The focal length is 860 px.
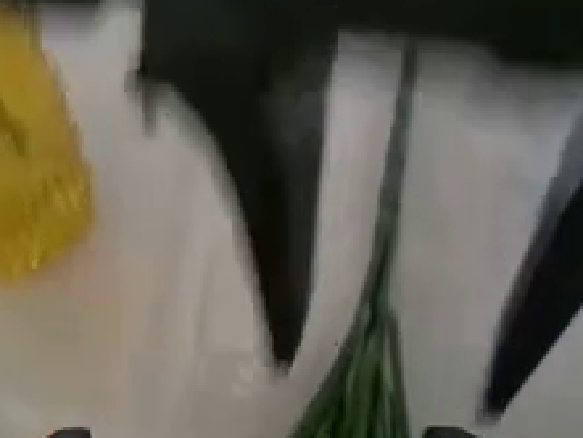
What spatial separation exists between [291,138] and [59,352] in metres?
0.111

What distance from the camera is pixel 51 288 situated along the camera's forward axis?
10.42 inches

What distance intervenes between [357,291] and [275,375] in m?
0.037

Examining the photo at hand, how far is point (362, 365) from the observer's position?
0.236 m

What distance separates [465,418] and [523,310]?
0.176 ft

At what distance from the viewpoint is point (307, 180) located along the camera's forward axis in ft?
0.640

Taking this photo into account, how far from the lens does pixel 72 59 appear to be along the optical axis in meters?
0.340

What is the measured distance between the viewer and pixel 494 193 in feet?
0.909

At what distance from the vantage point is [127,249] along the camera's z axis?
0.897 ft

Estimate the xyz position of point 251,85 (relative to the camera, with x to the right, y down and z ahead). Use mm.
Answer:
(-8, -25, 170)

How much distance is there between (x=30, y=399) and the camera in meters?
0.238

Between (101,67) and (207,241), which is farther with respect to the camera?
(101,67)

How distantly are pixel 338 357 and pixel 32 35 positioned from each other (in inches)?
4.74

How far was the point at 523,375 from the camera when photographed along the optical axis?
192 millimetres

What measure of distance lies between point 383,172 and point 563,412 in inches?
3.82

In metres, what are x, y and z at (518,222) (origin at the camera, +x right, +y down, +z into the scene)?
(0.067, 0.002, 0.269)

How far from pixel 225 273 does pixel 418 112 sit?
90mm

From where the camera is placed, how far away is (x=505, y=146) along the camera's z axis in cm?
29.0

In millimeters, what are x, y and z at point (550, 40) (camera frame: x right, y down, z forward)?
(33, -22, 118)
